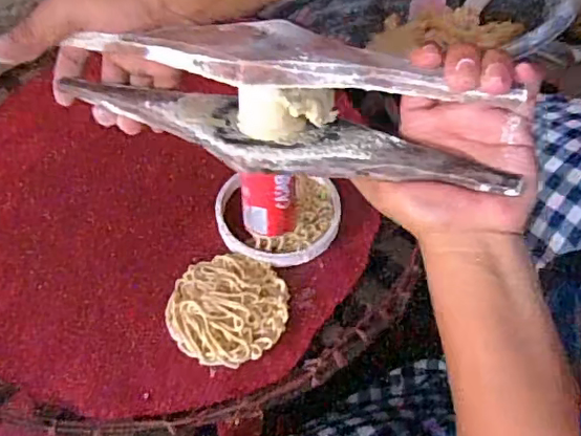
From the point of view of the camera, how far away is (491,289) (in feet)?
0.983

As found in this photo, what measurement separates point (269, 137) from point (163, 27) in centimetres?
8.8

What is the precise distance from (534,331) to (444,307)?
4.4 centimetres

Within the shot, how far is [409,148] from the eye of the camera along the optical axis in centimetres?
32.6

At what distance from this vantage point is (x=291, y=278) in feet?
1.290

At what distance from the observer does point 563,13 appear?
23.80 inches

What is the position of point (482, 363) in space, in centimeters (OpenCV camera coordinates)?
(9.5, 7.2, 29.4)

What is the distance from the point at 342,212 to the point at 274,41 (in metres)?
0.142

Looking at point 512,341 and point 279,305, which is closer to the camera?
point 512,341

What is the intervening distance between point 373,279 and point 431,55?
153 mm

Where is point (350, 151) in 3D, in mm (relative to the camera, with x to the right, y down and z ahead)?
(33, -36, 325)

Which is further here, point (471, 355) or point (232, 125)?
point (232, 125)

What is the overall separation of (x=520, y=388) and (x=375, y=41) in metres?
0.561

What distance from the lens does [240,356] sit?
35.4cm

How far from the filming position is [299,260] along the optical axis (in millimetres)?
394

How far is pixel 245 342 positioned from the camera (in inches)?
14.09

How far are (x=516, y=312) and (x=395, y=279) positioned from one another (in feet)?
0.341

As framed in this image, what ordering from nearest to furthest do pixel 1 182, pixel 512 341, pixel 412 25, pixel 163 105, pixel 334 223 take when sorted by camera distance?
pixel 512 341 → pixel 163 105 → pixel 334 223 → pixel 1 182 → pixel 412 25

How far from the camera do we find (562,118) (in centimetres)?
50.6

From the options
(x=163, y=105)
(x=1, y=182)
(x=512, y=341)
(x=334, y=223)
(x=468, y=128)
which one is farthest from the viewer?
(x=1, y=182)

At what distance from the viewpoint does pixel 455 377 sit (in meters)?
0.299

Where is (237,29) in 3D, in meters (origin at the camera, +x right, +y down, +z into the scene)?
(-0.030, -0.107, 0.335)
